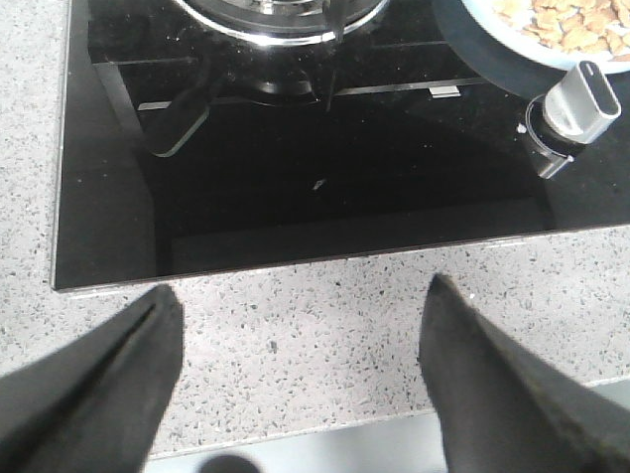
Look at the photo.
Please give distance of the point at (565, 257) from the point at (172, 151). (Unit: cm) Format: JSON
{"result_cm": 24.1}
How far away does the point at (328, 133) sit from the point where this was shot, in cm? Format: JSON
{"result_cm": 30.5}
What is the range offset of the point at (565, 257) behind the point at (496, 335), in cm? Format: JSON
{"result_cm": 19.8}
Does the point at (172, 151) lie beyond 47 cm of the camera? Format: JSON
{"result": false}
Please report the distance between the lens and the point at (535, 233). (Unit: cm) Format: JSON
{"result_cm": 29.2}
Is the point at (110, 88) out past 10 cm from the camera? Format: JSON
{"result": true}
